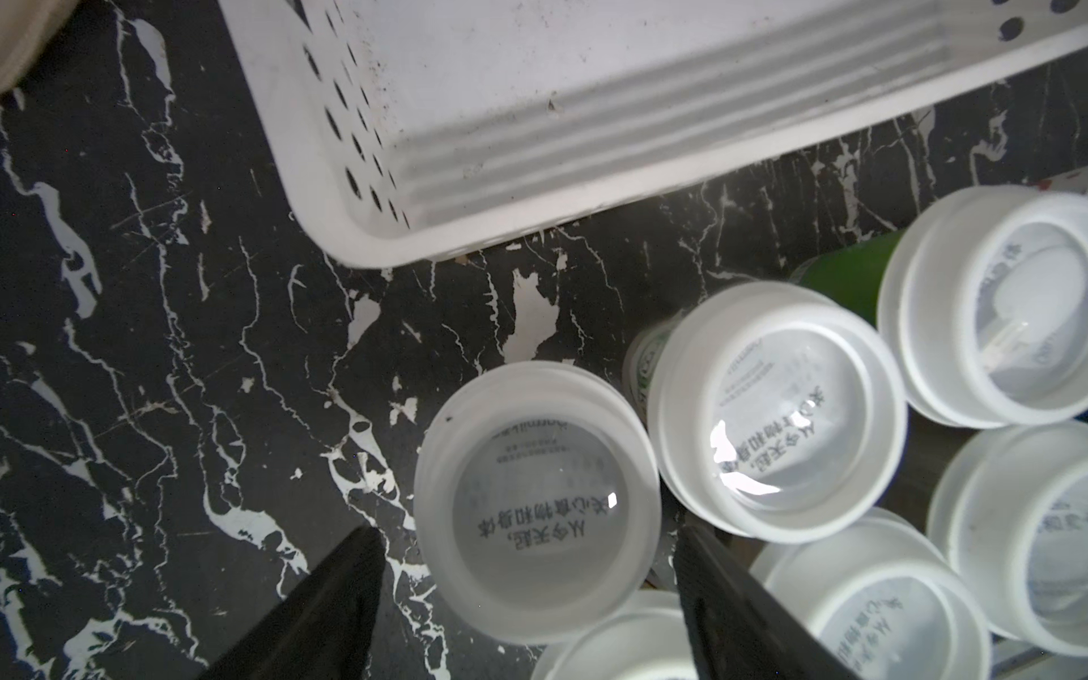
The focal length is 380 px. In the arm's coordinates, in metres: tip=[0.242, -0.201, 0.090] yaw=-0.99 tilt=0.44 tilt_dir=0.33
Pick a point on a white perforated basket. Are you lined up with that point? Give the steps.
White perforated basket: pixel (462, 123)
Where the gripper would land: (513, 443)
Offset right in the picture ≈ -0.021 m
Offset up in the picture ≈ 0.127 m
Picture right, in the arm's axes = (cos(yaw), sin(yaw)) = (cos(-0.99), sin(-0.99)) = (0.549, -0.836)
Picture up, in the arm's axes = (-sin(yaw), cos(yaw)) = (0.836, 0.549)
Move = offset right × picture right + offset up × picture up = -0.021 × (0.549, -0.836) + 0.127 × (0.836, 0.549) = (0.095, 0.087) m
Target = tip + move = (0.242, -0.201) + (0.095, 0.087) = (0.337, -0.114) m
Distance to move = √(0.095² + 0.087²) = 0.129 m
Lined up (within 0.02 m)? 0.129 ≥ 0.02, so no
